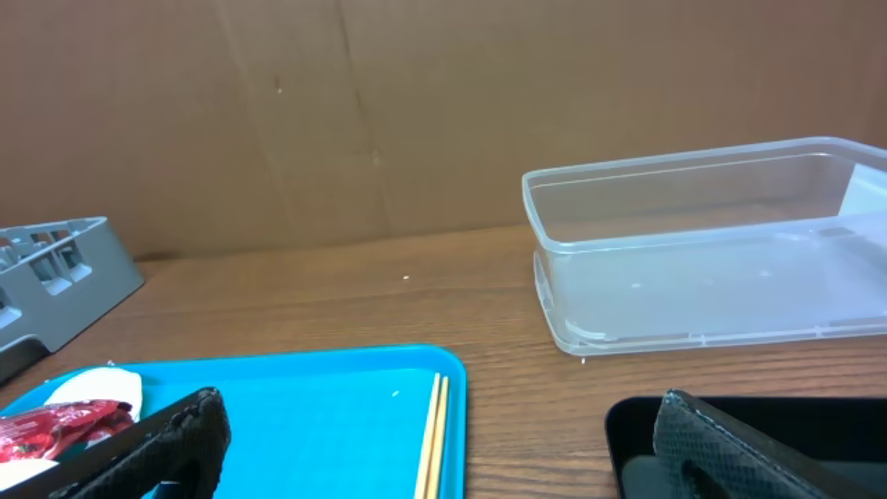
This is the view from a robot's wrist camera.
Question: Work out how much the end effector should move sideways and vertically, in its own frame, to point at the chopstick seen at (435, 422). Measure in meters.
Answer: 0.004 meters left, 0.176 meters down

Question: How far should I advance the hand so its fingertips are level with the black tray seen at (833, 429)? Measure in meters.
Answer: 0.113 meters

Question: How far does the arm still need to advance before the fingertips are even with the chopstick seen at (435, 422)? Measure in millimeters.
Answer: 170 millimeters

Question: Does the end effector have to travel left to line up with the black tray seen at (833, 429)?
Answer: No

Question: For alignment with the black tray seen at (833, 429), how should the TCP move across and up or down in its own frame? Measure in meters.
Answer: 0.218 meters right, 0.123 meters down

